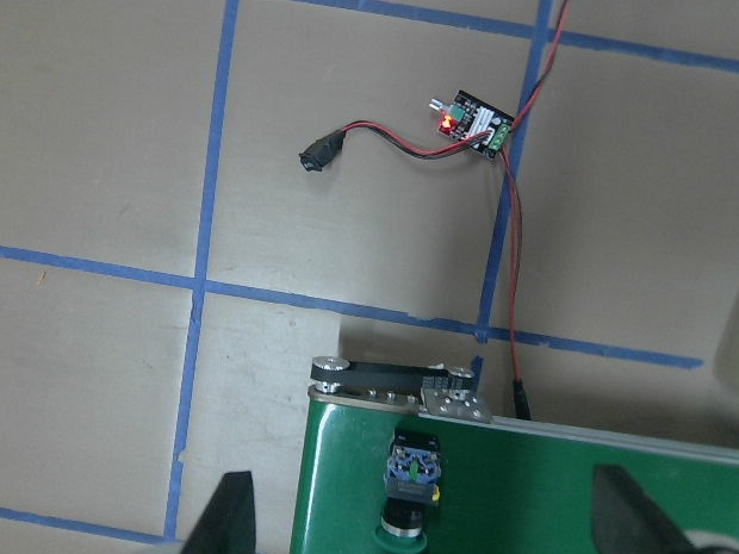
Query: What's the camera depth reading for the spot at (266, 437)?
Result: 18.9 inches.
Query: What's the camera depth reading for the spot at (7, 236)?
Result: 18.4 inches.
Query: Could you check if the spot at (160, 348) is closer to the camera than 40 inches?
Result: Yes.
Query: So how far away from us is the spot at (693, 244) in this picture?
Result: 17.4 inches.
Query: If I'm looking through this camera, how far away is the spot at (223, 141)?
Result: 17.7 inches.
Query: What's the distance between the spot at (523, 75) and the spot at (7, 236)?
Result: 17.5 inches.
